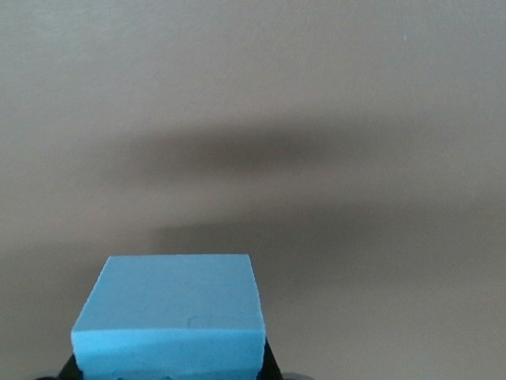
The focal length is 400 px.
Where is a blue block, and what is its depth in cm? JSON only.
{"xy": [169, 331], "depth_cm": 12.3}
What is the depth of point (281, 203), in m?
0.249
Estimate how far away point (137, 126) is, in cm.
22.6
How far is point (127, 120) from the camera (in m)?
0.225
